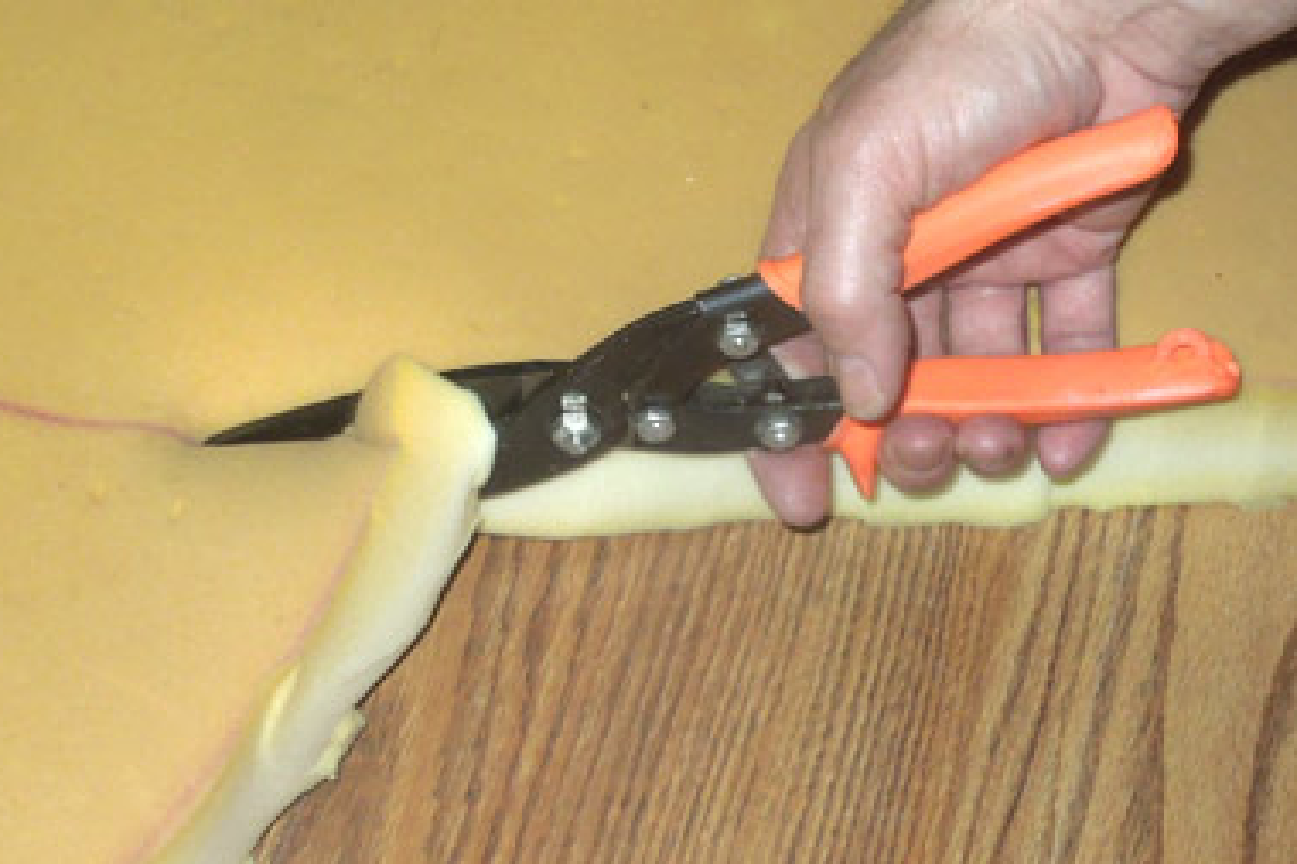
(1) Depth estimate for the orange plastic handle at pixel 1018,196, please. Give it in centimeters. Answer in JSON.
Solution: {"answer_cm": 83.4}
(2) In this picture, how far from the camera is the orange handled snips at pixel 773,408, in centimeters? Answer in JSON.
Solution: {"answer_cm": 86.6}
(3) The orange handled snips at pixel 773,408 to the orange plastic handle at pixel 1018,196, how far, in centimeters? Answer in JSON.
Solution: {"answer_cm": 8.3}
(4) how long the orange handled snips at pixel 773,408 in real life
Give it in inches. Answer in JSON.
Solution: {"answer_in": 9.4}
